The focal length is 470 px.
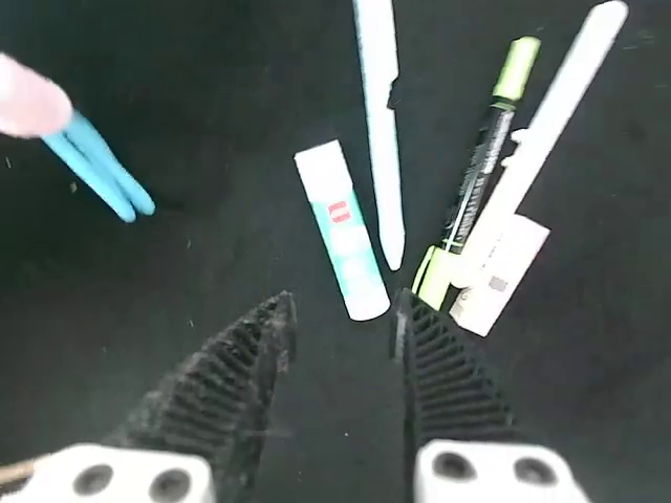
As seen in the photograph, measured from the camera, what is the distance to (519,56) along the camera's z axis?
0.215 m

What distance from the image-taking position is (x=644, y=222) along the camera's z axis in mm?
247

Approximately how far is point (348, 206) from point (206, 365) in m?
0.120

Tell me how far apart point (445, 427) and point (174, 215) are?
0.166m

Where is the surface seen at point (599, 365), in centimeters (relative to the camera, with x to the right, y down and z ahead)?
(15.0, 6.6, 26.6)

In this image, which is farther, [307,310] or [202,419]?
[307,310]

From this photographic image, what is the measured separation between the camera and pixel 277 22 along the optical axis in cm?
20.4

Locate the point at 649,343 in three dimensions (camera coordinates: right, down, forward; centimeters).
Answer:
(17.8, 5.4, 26.5)

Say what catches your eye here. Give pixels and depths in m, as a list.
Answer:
- white-and-teal glue stick (344, 233): 0.208 m
- blue strap (100, 168): 0.194 m
- green-capped marker (477, 178): 0.230 m
- white pen (380, 114): 0.214 m
- small white tag (502, 278): 0.244 m

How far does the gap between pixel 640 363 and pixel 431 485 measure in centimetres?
25.0

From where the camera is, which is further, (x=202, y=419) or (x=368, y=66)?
(x=368, y=66)

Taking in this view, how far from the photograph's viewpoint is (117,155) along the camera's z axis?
211 millimetres

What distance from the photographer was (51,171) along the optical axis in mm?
209

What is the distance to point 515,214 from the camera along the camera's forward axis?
0.780 ft

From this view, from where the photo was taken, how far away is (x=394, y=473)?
0.269 metres

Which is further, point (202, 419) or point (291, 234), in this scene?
point (291, 234)

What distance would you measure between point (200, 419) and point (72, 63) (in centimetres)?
17.8

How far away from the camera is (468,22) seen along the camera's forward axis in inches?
8.36
